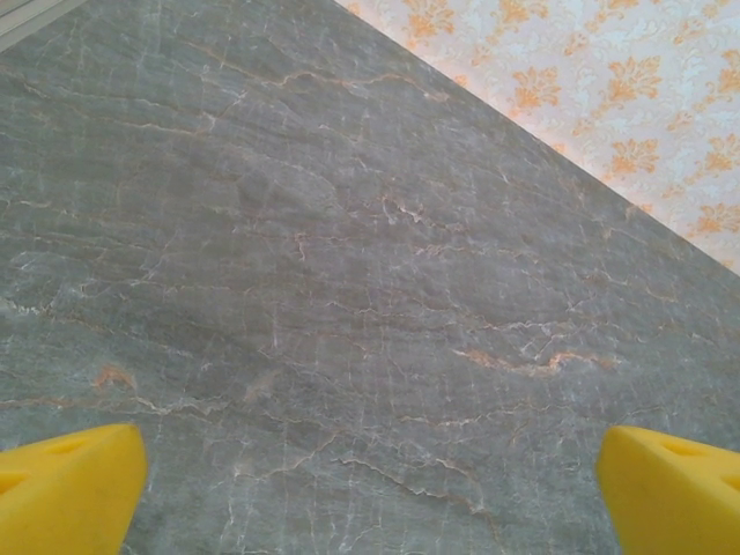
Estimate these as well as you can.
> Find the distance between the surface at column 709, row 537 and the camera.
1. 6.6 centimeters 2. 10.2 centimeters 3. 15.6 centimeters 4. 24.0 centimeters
1.
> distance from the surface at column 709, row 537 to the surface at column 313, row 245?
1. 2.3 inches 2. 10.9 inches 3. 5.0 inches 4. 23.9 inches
2.
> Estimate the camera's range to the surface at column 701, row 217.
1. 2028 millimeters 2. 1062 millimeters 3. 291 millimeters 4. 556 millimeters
4.
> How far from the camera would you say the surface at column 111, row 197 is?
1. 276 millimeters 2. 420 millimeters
1.
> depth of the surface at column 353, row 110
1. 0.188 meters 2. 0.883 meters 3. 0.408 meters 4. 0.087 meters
3.
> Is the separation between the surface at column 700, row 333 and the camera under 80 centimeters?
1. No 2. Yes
2.
